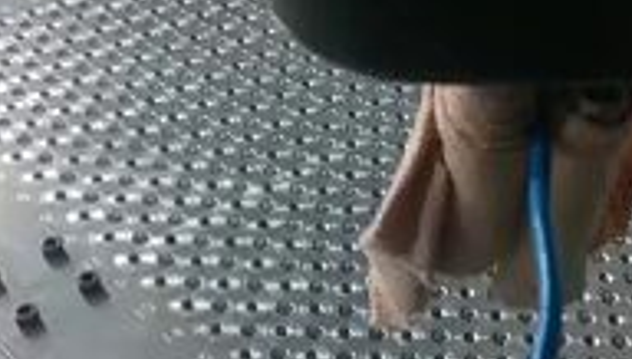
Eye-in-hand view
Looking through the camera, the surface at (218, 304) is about 47 cm away.
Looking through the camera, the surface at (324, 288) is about 48 cm away.
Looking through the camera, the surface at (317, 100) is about 59 cm away.
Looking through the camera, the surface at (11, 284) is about 47 cm away.
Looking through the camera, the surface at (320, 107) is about 59 cm away.
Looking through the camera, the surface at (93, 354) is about 44 cm away.
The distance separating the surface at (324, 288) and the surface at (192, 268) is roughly 6 cm.
